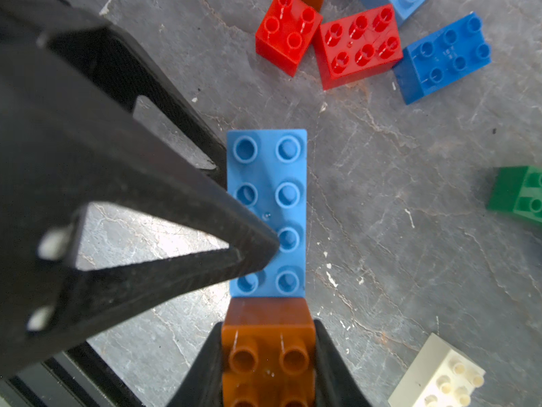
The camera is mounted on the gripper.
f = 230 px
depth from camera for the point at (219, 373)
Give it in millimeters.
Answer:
73 mm.
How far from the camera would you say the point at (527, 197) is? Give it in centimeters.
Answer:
About 15.7 cm.
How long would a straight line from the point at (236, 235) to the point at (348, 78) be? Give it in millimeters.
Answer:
That's roughly 137 mm.
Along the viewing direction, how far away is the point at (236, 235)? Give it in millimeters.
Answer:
About 69 mm.
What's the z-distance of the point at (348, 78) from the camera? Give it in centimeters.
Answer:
The camera is 15.4 cm from the point at (348, 78).
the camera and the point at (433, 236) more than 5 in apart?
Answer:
Yes.
